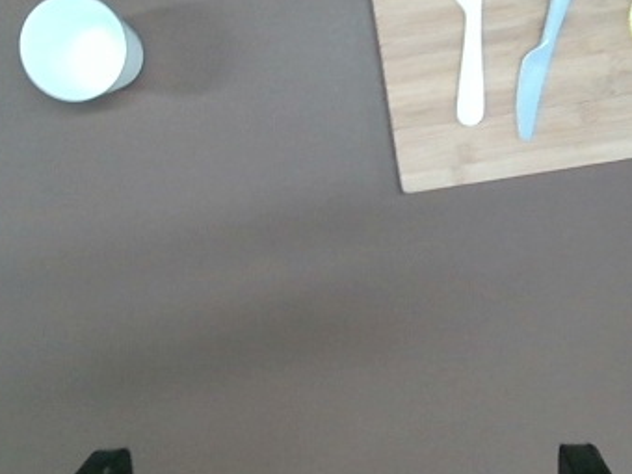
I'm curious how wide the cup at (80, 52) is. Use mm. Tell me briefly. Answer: Maybe 81mm.
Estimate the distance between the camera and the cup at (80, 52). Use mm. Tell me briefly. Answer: I'd estimate 522mm.
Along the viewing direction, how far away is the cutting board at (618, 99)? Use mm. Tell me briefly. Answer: About 610mm from the camera.
